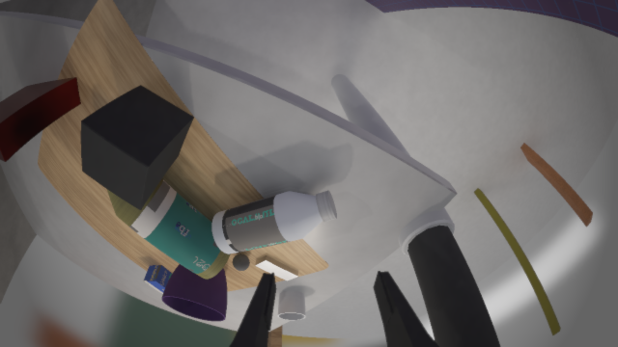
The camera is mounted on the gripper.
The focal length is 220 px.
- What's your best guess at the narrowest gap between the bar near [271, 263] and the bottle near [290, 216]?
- approximately 7.0 cm
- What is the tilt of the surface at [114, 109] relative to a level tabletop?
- approximately 90 degrees
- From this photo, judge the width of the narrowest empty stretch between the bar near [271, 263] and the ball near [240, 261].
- approximately 1.1 cm
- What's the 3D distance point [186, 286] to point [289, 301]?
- approximately 20.3 cm
